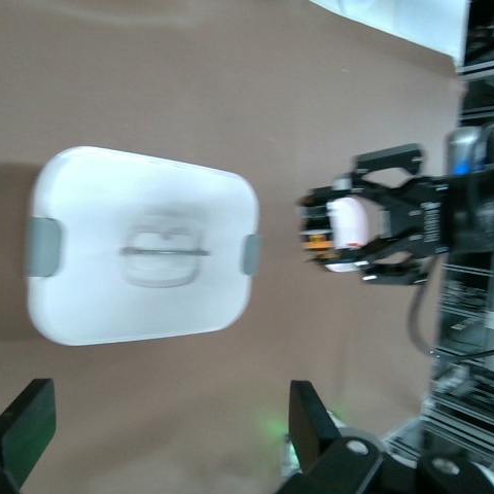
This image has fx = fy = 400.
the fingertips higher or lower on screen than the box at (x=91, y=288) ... lower
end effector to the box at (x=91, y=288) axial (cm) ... 31.6
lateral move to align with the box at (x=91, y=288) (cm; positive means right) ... -11.7
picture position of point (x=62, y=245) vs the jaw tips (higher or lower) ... higher
